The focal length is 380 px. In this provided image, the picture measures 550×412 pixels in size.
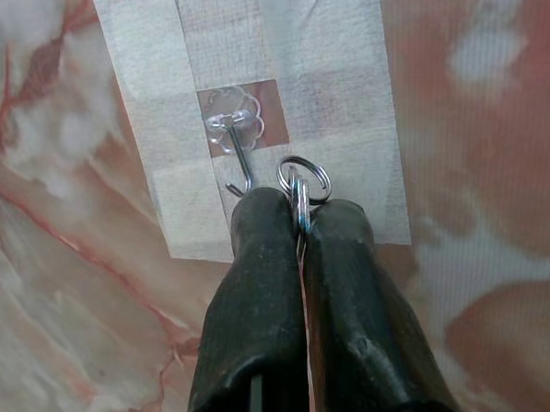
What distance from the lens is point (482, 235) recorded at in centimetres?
10.7

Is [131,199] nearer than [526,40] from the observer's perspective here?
No

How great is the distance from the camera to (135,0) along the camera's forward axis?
0.377 ft

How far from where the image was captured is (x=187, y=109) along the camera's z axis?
12.4cm

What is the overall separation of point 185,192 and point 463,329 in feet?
0.349

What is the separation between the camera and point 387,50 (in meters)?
0.096

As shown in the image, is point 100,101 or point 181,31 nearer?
point 181,31

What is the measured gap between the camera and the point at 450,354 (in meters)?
0.127

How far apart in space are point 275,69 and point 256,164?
0.101ft

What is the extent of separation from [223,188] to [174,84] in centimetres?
3.9

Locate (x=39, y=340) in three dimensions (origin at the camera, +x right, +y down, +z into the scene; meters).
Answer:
(-0.152, 0.087, 0.236)

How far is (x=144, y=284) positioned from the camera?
0.565 feet

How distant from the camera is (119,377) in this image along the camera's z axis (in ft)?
0.708

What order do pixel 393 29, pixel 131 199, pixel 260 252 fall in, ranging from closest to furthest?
pixel 260 252 < pixel 393 29 < pixel 131 199

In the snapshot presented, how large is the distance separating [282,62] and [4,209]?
17.1cm

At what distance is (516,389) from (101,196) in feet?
0.559

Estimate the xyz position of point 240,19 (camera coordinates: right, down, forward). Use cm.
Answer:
(-1.0, -5.4, 10.6)

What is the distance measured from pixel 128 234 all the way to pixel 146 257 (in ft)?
0.042

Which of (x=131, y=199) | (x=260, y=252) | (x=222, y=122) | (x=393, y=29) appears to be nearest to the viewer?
(x=260, y=252)

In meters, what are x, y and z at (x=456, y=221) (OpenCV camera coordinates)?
(0.052, 0.004, 0.108)

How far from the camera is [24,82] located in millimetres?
148

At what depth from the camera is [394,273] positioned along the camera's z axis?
12.1 centimetres
